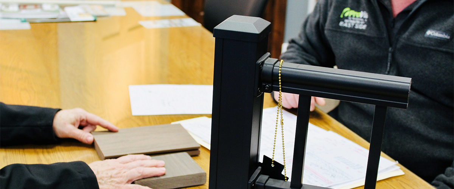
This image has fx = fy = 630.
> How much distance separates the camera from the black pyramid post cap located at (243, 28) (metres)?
Looking through the camera, the black pyramid post cap located at (243, 28) is about 0.97 m away.
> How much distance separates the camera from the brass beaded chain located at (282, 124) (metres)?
Looking through the camera, the brass beaded chain located at (282, 124) is about 1.03 m away.
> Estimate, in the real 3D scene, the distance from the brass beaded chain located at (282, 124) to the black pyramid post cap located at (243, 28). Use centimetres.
The straight-line distance between the brass beaded chain located at (282, 124) and the black pyramid post cap located at (243, 28) is 18 cm.
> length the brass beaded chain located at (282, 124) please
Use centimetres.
Tip to tip, the brass beaded chain located at (282, 124) measures about 20 cm.
